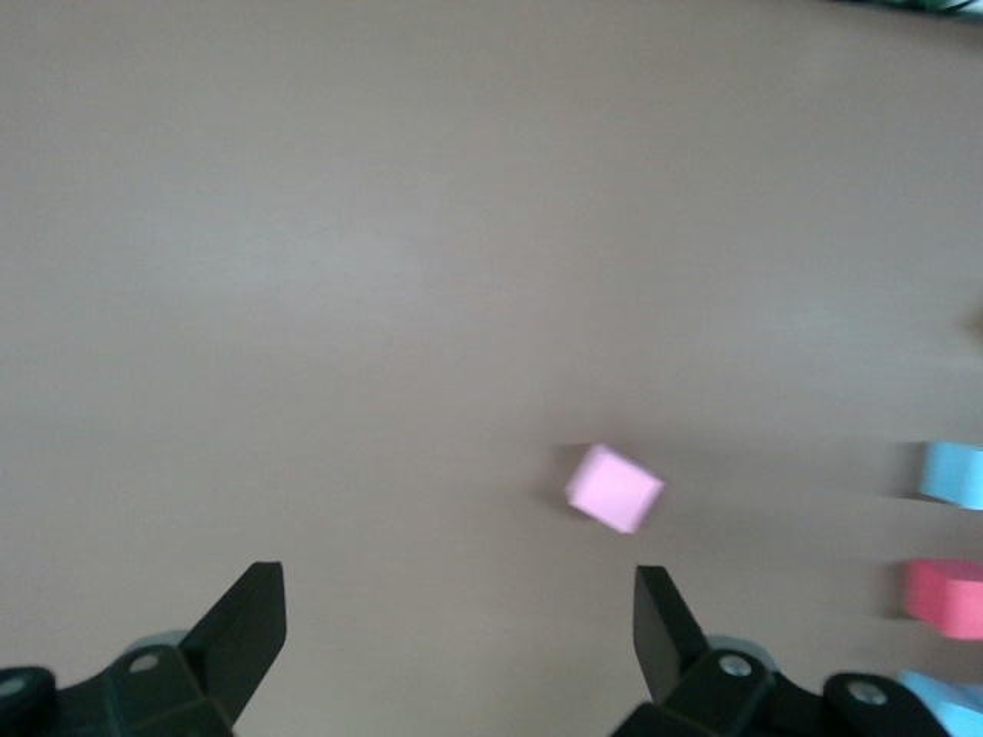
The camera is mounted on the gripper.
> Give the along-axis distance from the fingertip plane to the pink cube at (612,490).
41.6 cm
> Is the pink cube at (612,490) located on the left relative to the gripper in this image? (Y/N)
N
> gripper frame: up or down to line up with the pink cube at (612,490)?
down
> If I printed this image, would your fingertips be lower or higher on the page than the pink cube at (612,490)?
lower
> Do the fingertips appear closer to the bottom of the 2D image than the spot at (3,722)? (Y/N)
N
